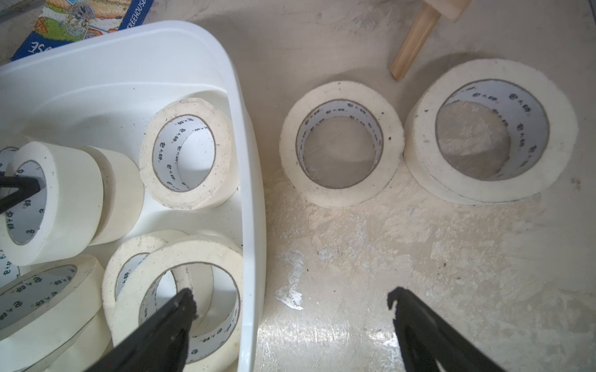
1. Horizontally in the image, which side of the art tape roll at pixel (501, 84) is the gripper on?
left
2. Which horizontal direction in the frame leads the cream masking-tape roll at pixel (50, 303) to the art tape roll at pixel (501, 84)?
right
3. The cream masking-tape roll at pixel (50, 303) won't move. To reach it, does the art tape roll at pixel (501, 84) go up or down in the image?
down
